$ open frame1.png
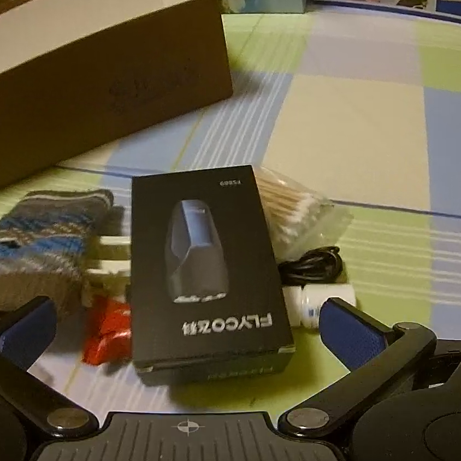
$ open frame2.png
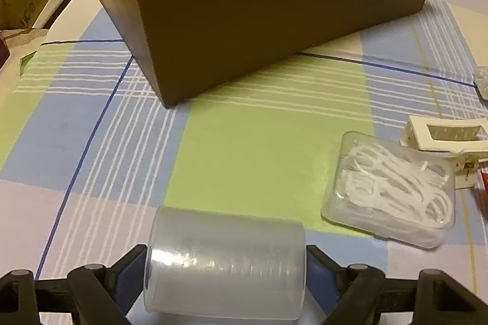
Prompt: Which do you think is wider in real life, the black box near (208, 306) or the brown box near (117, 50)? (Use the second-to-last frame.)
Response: brown box

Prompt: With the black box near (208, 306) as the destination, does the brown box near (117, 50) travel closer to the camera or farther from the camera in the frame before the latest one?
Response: closer

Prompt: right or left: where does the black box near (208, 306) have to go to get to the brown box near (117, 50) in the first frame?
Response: left

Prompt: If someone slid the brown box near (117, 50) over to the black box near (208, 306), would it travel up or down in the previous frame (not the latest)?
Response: down

